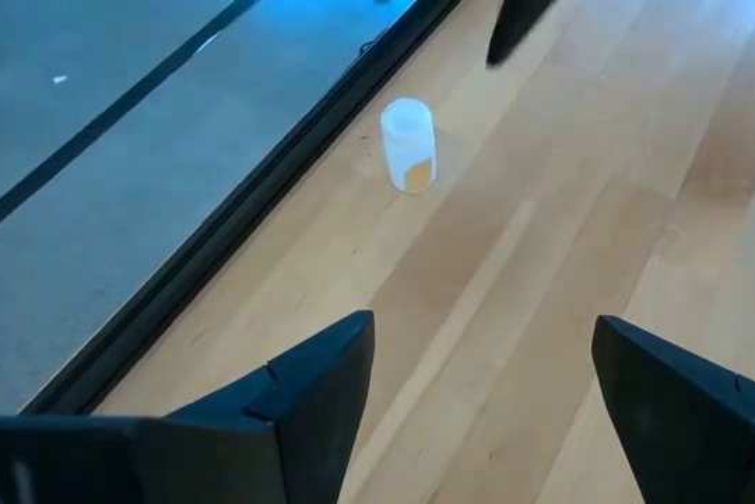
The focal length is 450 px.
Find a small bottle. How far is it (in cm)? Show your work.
Location: (407, 121)
Endpoints: (384, 147), (433, 143)
Size in pixels = sqrt((433 - 384)^2 + (147 - 143)^2) = 49 px
Physical size ≈ 3.1 cm
Distance from the camera = focal length * physical size / size in pixels = 450 * 3.1 / 49 = 28.5 cm
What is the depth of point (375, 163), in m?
0.338
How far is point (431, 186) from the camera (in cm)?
32.9
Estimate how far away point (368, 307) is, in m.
0.290
